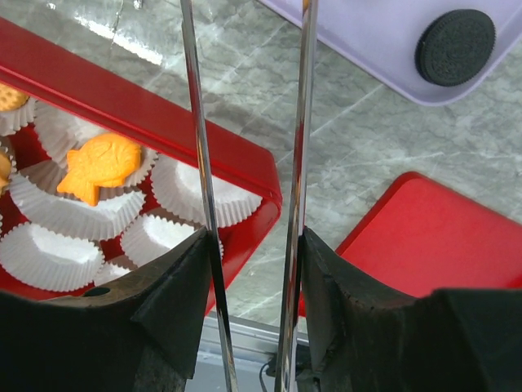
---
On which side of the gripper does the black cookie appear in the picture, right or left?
Right

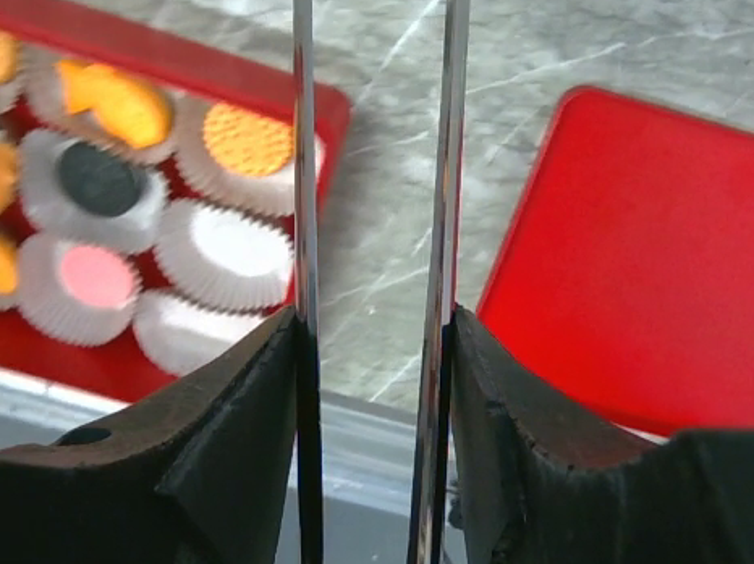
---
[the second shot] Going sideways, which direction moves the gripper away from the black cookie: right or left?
Right

